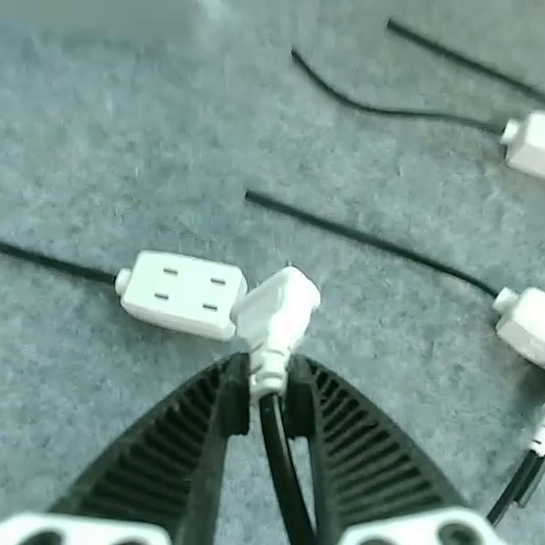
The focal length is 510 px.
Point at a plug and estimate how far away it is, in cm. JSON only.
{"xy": [186, 294], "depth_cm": 21.4}
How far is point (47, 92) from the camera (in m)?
0.269
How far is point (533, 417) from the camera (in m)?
0.225
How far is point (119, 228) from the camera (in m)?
0.244
